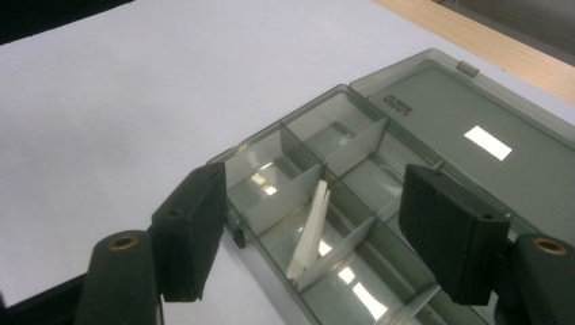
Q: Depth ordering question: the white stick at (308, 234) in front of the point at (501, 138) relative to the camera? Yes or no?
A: yes
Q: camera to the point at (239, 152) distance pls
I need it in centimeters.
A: I'd say 20.9cm.
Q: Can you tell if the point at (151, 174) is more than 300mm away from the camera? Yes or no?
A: no
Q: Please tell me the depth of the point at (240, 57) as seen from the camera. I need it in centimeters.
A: I'd say 32.5cm.
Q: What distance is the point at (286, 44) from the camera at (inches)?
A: Depth: 13.3in.
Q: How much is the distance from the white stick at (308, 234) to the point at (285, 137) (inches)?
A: I'd say 2.9in.
